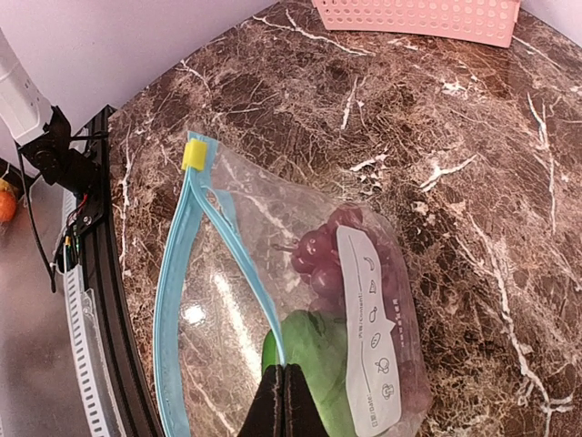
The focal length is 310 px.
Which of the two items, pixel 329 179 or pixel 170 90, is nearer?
pixel 329 179

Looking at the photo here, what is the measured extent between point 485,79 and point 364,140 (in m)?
0.17

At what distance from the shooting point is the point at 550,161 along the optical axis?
227mm

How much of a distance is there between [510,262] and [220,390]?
282mm

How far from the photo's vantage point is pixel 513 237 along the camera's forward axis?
0.22 metres

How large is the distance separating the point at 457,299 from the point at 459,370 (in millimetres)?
58

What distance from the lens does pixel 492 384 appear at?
7.18 inches

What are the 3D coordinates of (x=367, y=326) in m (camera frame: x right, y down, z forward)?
(0.043, 0.054, 0.148)

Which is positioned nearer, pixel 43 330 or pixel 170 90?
pixel 43 330

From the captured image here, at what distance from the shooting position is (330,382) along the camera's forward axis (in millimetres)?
140

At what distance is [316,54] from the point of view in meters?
0.40

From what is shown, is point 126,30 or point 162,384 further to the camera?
point 126,30

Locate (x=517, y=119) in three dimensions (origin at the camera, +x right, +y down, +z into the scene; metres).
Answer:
(0.251, -0.106, 0.256)

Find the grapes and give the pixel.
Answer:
[332, 250]

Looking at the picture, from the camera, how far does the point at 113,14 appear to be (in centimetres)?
43.2

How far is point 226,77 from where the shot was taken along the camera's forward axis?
1.454 ft

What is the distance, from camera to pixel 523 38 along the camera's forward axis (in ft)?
0.95

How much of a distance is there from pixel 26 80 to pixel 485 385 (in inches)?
23.27
